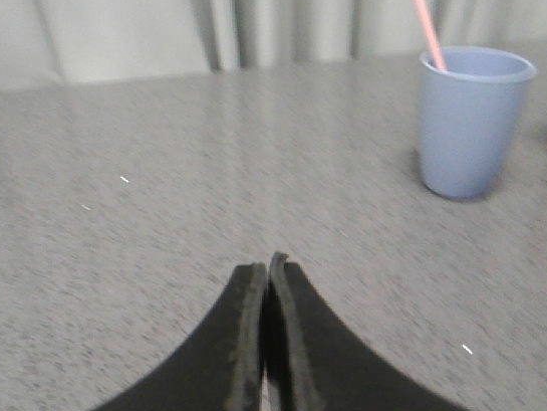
Prompt: Compare the spot at pixel (158, 58) with the spot at pixel (174, 276): which one is closer to the camera?
Response: the spot at pixel (174, 276)

Prompt: Q: distance between the spot at pixel (491, 147) and the spot at pixel (158, 58)? Roughly is fine.
Response: 46 centimetres

Prompt: The spot at pixel (361, 349) and the spot at pixel (491, 147): which is further from the camera?
Response: the spot at pixel (491, 147)

Prompt: Find the distance between the spot at pixel (455, 138) and the camera. Roughly is fine.
Response: 37 centimetres

Prompt: Where along the depth axis is the spot at pixel (285, 332), counting from the camera? Roughly is fine.
Response: 9 centimetres

